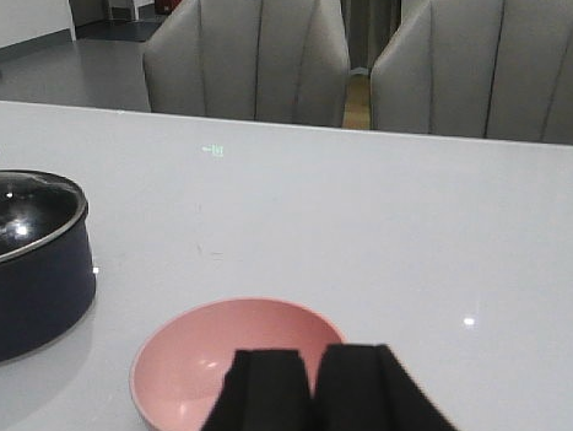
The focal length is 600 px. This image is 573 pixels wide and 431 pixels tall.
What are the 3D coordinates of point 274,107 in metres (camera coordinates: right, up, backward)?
(-0.028, 0.251, -1.410)

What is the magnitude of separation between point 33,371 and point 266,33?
3.542ft

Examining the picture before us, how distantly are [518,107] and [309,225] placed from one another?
2.465ft

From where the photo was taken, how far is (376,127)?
1231 millimetres

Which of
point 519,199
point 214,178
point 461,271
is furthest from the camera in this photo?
point 214,178

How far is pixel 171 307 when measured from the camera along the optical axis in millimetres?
519

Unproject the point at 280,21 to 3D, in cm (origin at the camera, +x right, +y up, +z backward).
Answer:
(-1.3, 43.1, -135.9)

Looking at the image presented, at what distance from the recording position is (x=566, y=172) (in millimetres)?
752

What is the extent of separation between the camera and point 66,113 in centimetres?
101.1

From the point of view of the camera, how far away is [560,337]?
473mm

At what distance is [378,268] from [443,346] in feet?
0.395

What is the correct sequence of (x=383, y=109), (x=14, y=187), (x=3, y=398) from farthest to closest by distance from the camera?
1. (x=383, y=109)
2. (x=14, y=187)
3. (x=3, y=398)

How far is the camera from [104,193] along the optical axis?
734 millimetres

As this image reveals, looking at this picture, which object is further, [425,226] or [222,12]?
[222,12]

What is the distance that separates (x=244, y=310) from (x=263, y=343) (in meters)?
0.027

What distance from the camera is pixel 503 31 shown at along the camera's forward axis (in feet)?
3.981

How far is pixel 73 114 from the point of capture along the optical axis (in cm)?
100.3

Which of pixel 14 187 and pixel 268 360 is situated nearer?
pixel 268 360

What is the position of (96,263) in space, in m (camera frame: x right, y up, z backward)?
(-0.183, -0.046, -0.588)

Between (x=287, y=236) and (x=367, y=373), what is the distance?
0.522 metres

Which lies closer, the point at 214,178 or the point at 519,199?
the point at 519,199

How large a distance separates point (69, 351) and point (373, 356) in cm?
41.2

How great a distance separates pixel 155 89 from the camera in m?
1.381
